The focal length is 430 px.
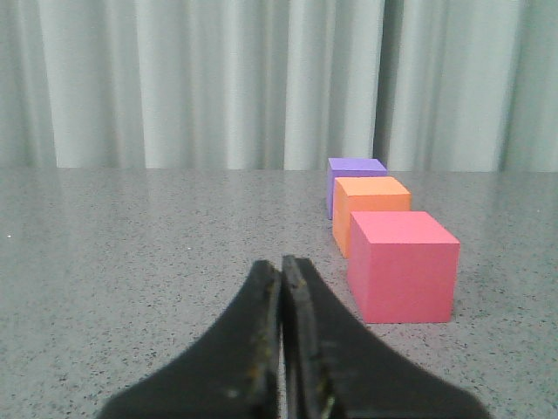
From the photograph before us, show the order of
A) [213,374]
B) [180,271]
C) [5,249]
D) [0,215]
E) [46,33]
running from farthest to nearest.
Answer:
[46,33] > [0,215] > [5,249] > [180,271] > [213,374]

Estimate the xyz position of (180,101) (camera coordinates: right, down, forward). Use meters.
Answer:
(-0.164, -0.145, 0.704)

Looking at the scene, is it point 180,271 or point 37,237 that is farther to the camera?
point 37,237

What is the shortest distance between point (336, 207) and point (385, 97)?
0.349 metres

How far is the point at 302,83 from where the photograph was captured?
677mm

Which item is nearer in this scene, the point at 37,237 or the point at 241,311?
the point at 241,311

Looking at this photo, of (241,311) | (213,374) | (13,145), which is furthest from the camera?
(13,145)

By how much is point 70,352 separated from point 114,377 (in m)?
0.041

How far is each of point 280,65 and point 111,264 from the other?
43.8 centimetres

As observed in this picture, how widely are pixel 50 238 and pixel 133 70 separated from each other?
351 mm

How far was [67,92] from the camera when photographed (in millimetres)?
677

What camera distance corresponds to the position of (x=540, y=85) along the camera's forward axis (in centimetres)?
70.5

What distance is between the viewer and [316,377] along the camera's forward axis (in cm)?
7.0

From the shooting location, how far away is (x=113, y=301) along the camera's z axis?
1.052ft

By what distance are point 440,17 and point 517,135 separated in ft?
0.801

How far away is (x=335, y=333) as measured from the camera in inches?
3.10

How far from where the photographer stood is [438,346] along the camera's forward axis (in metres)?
0.272

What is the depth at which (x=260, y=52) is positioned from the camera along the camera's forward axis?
0.686 meters

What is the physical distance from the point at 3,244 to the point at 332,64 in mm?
517

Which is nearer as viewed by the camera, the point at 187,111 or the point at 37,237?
the point at 37,237

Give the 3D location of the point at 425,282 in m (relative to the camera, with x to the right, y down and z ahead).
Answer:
(0.098, 0.062, 0.288)

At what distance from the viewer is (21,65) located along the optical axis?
27.26 inches

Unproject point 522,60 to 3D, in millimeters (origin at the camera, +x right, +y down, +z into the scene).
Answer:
(398, -212, 706)
